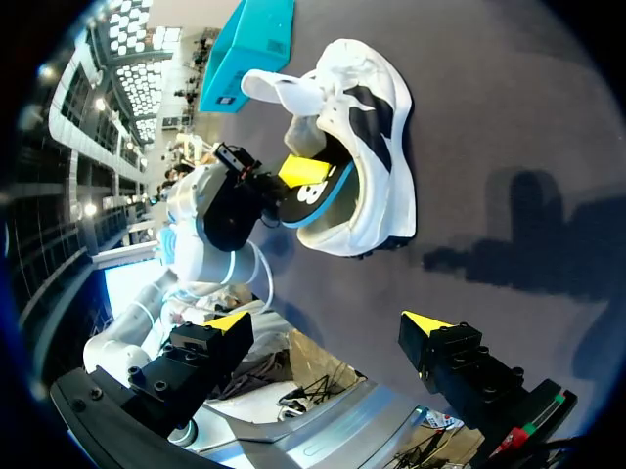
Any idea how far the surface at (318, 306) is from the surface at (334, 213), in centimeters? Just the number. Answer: 25.7
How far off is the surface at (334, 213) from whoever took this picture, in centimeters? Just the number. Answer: 18.4
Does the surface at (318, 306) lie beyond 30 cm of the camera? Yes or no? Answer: yes
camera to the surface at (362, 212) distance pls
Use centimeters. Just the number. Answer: 16.9
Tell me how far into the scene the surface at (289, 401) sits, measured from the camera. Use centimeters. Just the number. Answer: 149.3
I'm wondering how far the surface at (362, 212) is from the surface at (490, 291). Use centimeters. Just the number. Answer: 16.1
